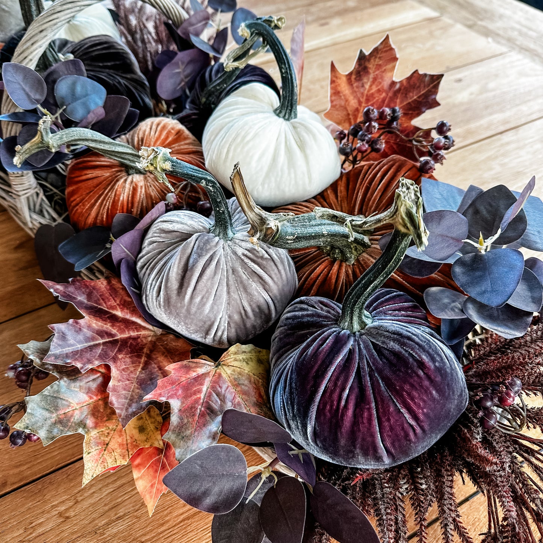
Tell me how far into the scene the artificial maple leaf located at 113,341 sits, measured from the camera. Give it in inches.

The artificial maple leaf located at 113,341 sits about 20.0 inches away.

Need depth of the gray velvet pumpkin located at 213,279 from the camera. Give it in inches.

19.3 inches, roughly.

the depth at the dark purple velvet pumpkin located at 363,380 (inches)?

17.5 inches, roughly.

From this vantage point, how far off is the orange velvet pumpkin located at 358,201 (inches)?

The depth is 21.8 inches.

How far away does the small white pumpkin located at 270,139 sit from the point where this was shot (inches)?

About 21.7 inches.

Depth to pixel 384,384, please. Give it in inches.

Maybe 17.4 inches.

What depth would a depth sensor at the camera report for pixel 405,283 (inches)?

I'd estimate 20.5 inches.

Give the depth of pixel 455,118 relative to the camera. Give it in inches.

Looks like 30.0 inches.

